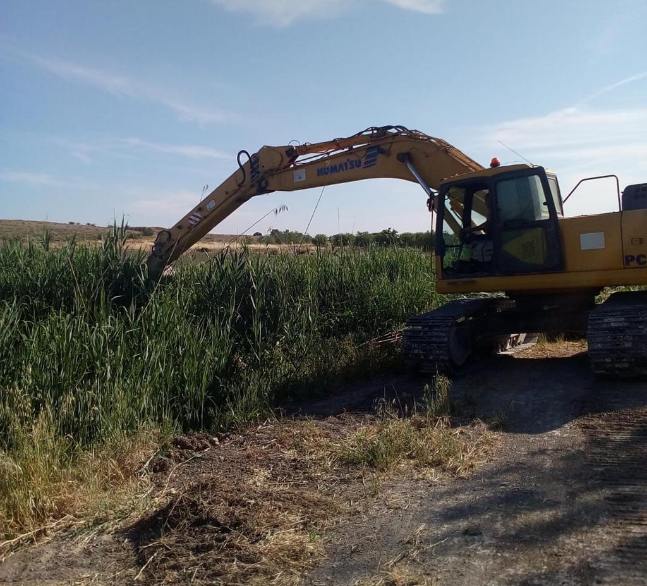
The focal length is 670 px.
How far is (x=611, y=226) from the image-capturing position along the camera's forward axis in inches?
320

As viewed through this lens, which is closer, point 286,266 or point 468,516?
point 468,516

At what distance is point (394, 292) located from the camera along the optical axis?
1144 cm

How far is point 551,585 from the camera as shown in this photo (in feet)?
11.1

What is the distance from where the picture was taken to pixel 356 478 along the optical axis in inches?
207

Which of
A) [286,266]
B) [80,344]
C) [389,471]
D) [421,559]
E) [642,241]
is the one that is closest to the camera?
[421,559]

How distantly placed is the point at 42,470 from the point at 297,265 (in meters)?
5.91

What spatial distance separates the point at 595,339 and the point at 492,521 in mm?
4065

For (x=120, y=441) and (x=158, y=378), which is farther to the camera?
(x=158, y=378)

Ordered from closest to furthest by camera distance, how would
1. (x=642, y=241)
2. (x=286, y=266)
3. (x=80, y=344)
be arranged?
(x=80, y=344), (x=642, y=241), (x=286, y=266)

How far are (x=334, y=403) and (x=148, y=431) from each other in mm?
2472

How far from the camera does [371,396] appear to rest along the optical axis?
26.9 feet

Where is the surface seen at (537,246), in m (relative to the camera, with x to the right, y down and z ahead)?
(2.74, -0.59, 8.53)

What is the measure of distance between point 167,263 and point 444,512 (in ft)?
24.3

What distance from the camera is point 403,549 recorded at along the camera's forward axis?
13.0 ft

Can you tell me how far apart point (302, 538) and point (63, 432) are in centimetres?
284

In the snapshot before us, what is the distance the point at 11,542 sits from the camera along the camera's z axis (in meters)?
4.32

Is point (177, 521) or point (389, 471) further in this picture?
point (389, 471)

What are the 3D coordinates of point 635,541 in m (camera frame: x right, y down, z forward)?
(1.78, 1.42, 3.79)

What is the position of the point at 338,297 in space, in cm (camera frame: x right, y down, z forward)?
(25, 7, 1107)

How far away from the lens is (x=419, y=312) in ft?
39.3

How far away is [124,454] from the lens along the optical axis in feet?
18.6

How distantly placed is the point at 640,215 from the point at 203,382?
5536 mm
